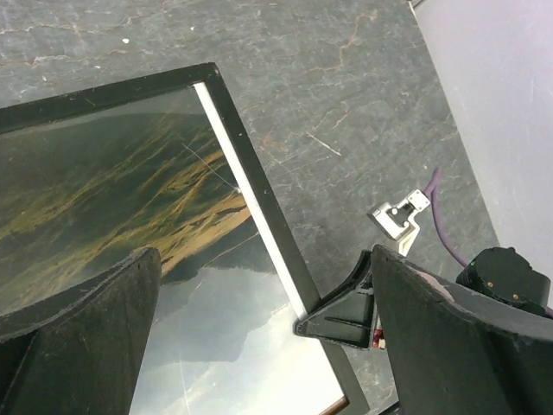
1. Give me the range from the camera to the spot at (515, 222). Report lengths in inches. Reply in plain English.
Measured from the camera, the spot at (515, 222) is 29.6 inches away.
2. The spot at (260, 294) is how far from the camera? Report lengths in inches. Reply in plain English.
The range from the camera to the spot at (260, 294) is 16.0 inches.
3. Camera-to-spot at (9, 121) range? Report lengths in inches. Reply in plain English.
Relative to the camera, the spot at (9, 121) sits at a depth of 14.0 inches.
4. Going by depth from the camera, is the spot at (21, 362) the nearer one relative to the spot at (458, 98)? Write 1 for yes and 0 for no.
1
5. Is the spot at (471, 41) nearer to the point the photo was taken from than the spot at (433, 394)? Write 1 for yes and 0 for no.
0
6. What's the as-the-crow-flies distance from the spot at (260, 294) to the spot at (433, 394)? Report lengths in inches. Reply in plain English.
Taking depth into account, the spot at (260, 294) and the spot at (433, 394) are 12.6 inches apart.
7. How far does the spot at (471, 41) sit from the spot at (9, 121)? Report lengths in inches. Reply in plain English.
The estimated distance from the spot at (471, 41) to the spot at (9, 121) is 32.2 inches.
